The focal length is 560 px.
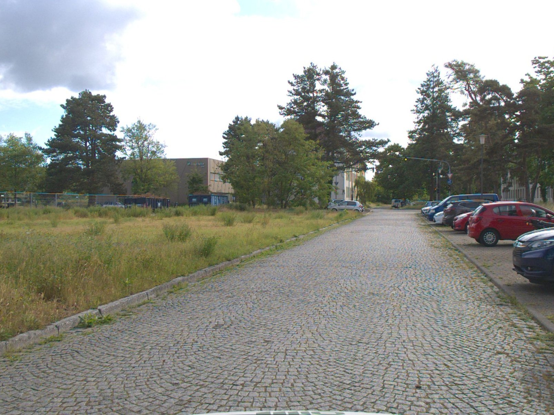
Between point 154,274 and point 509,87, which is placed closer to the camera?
point 154,274

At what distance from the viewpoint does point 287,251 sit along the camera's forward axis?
18.0 metres

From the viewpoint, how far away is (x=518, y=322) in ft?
24.6

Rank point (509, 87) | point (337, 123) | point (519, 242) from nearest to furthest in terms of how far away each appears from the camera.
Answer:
1. point (519, 242)
2. point (509, 87)
3. point (337, 123)

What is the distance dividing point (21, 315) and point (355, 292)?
5058 millimetres

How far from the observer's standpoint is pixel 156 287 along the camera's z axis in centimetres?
1004

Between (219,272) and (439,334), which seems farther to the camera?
(219,272)

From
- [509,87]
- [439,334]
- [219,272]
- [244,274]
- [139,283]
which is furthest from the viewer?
[509,87]

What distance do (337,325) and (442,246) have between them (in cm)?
1387

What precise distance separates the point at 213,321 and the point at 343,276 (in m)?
4.52

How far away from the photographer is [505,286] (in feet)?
34.5

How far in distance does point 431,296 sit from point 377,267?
384 cm

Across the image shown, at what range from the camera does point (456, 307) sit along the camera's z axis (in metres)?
8.30

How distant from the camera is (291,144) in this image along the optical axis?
62872 millimetres

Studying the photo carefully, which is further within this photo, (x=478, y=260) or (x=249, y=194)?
(x=249, y=194)

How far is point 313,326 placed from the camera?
23.0 ft

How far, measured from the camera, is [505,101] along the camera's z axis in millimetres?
61046

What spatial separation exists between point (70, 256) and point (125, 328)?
187 inches

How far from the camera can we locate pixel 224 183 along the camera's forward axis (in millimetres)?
63986

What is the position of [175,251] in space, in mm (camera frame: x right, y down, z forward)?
(-2472, 1026, 13574)

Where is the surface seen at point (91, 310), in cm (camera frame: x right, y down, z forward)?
(-262, 139, 788)

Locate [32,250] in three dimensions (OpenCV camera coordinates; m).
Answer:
(-4.93, 0.83, 11.19)

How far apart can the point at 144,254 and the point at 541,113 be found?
65.9 m
